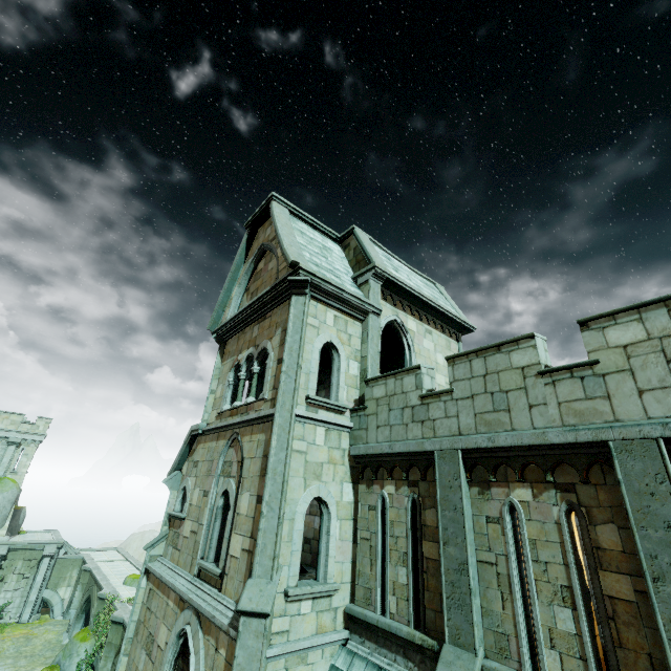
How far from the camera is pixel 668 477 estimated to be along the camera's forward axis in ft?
15.3

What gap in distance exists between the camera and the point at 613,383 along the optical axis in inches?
217

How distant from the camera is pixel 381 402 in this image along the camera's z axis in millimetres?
9344

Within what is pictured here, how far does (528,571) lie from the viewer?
224 inches

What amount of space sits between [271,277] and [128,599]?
2370cm

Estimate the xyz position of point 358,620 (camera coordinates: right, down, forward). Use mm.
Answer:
(524, 6615, 7797)

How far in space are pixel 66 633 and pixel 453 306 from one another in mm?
39761

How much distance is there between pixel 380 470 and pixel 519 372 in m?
4.34

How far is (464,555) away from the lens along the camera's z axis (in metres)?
6.36

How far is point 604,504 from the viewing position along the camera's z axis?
527 centimetres

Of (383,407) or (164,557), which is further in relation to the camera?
(164,557)

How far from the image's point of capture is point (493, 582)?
20.0ft

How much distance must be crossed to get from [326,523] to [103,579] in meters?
28.0

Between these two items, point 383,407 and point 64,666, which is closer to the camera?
point 383,407

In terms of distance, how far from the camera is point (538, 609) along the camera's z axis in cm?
546

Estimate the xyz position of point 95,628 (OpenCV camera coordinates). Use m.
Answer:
(-14.66, 17.93, 20.53)

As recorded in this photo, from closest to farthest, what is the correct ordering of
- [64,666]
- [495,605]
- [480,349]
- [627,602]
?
1. [627,602]
2. [495,605]
3. [480,349]
4. [64,666]

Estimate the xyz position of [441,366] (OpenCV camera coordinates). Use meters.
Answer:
(4.54, 1.32, 14.33)

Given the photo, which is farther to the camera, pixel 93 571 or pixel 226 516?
pixel 93 571

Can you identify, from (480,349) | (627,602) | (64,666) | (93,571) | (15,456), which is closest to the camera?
(627,602)

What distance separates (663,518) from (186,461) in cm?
1365

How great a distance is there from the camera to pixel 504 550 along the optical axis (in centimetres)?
610

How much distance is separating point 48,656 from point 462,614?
3485cm
